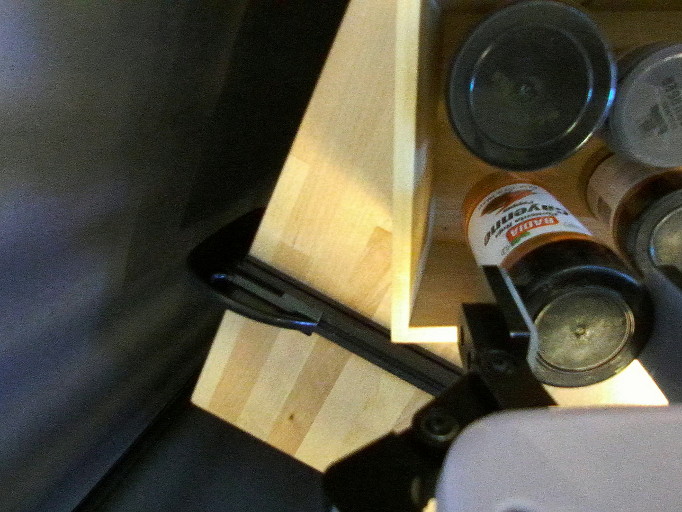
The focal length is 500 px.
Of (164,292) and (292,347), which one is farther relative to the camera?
(164,292)

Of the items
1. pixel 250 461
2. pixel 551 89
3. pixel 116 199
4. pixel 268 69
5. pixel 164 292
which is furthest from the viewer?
pixel 250 461

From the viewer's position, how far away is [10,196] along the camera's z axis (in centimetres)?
33.6

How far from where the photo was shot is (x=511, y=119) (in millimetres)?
166

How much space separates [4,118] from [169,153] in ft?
0.571

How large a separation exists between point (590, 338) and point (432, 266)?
0.441ft

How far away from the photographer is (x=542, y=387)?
10.2 centimetres

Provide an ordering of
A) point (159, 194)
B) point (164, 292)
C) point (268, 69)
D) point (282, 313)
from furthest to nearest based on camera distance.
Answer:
point (164, 292), point (268, 69), point (159, 194), point (282, 313)

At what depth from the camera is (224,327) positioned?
398mm

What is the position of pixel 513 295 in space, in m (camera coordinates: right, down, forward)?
(0.046, 0.010, 0.130)

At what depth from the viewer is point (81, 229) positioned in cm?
41.6

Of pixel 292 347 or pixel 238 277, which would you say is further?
pixel 292 347

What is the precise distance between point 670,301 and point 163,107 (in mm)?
412

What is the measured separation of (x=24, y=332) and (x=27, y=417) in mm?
107

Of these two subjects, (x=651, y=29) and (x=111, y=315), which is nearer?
(x=651, y=29)

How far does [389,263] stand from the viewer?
13.55 inches

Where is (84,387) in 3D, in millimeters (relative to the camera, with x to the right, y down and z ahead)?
(-265, 137, 533)

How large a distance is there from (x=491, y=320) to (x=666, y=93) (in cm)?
10.5

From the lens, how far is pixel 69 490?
1.995 ft

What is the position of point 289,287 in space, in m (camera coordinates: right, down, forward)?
(-0.036, 0.023, 0.358)

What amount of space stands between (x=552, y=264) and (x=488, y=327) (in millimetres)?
36

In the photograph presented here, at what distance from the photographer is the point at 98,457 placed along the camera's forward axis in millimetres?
649

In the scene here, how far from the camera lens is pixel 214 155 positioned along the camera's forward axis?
21.74 inches
